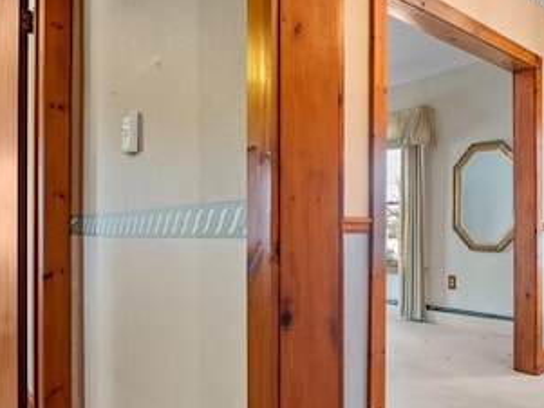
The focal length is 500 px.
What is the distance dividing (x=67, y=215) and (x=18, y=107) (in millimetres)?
432

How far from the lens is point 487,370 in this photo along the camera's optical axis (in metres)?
2.95

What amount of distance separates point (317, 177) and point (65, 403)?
4.33 ft

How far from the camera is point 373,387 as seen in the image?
194 centimetres

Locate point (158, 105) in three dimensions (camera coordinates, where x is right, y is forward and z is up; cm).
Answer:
(-26, 129, 23)

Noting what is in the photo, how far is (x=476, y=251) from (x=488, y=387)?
1.92 meters

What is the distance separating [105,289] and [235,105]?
0.85 metres

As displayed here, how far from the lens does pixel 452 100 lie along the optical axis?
4.63m

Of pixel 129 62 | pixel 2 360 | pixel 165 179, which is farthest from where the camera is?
pixel 2 360

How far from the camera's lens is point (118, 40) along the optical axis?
5.09ft

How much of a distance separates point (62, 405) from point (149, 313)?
2.17 feet

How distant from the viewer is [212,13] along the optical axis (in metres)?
1.06

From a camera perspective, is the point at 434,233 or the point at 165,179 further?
the point at 434,233

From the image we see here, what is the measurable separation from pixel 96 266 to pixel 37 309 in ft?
0.88

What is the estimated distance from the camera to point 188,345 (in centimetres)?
110

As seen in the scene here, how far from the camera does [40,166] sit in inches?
68.4

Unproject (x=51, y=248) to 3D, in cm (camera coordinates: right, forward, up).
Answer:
(-68, 170, -15)

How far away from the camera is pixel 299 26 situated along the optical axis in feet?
2.78

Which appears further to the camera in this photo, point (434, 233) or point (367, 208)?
point (434, 233)

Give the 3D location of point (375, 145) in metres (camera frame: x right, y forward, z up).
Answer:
(0.43, 2.05, 0.24)

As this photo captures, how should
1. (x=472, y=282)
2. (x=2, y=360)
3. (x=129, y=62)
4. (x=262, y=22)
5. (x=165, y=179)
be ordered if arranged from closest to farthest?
(x=262, y=22) < (x=165, y=179) < (x=129, y=62) < (x=2, y=360) < (x=472, y=282)

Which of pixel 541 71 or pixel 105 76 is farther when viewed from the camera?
pixel 541 71

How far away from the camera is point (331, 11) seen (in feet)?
2.94
